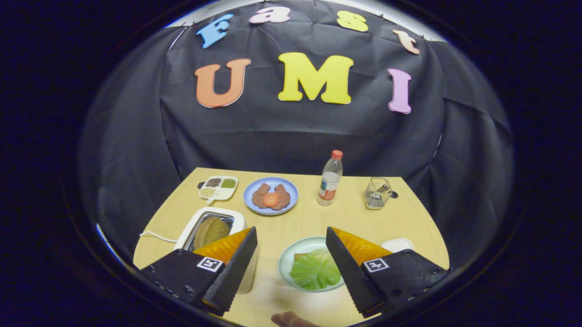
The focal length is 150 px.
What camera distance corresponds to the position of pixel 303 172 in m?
0.845

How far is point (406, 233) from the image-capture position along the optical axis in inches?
14.14

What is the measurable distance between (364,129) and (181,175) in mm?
1168

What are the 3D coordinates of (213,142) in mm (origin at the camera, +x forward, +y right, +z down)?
(707, -454, -146)

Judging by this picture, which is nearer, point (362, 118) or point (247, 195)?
point (247, 195)

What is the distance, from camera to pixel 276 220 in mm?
454

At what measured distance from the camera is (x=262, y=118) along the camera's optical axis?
0.677 m

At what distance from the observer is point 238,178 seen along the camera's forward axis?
25.20 inches

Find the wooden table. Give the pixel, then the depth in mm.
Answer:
(313, 218), 469 mm

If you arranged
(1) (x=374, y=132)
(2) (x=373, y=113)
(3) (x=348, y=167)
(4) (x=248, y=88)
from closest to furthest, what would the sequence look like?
(4) (x=248, y=88)
(2) (x=373, y=113)
(1) (x=374, y=132)
(3) (x=348, y=167)

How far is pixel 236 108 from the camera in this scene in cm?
63.5

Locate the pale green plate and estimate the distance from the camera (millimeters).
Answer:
(287, 265), 291 millimeters

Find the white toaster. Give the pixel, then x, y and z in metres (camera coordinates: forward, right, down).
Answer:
(197, 221), at (0.231, -0.205, 0.133)

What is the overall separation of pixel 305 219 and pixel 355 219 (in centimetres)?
18.0

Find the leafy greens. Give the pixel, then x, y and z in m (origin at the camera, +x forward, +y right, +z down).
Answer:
[314,271], at (0.254, 0.046, 0.287)

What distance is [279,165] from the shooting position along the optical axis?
81.9 centimetres

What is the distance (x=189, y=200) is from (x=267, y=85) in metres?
0.686

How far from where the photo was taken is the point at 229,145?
28.80 inches

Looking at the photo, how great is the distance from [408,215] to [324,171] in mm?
431

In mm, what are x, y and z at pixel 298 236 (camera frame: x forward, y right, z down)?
(400, 11, 248)

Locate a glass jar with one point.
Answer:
[378, 193]

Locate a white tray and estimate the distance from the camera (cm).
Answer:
[399, 244], 30.8 cm

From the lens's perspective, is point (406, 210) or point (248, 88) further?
point (248, 88)
